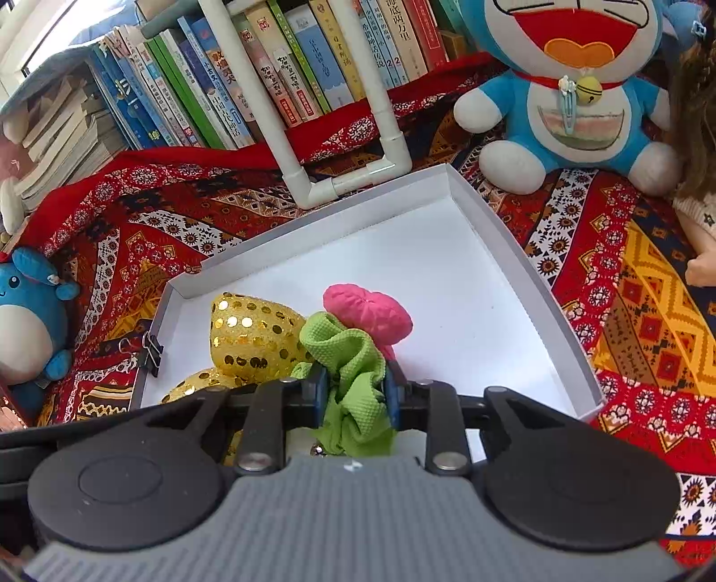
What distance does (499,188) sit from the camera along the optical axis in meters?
0.264

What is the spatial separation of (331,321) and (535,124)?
9.04 inches

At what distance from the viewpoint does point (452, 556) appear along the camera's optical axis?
1.31 inches

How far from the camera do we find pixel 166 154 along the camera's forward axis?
0.969ft

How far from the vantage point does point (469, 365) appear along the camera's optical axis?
0.589ft

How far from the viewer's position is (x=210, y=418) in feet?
0.233

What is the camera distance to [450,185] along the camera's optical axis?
266mm

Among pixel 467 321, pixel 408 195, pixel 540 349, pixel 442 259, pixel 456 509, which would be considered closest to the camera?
pixel 456 509

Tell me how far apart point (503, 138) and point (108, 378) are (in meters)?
0.470

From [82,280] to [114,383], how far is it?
20.3 centimetres

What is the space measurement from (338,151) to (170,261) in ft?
0.747

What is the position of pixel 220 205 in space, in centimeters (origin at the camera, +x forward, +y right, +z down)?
(35.3, -15.3, -9.2)

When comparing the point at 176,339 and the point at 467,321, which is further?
the point at 176,339

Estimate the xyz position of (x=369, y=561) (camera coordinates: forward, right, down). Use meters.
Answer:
(0.034, 0.002, 0.037)

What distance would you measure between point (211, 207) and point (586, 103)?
15.03 inches

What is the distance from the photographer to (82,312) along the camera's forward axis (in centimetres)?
38.9

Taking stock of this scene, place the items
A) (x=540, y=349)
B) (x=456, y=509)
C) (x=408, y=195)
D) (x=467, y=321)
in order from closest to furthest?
1. (x=456, y=509)
2. (x=540, y=349)
3. (x=467, y=321)
4. (x=408, y=195)

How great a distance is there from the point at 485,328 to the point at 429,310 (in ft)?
0.132

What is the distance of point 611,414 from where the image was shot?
0.415ft

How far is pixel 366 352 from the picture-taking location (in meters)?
0.132

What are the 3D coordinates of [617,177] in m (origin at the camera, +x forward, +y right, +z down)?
(0.225, 0.244, -0.101)

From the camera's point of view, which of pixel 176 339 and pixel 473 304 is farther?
pixel 176 339

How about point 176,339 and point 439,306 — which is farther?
point 176,339
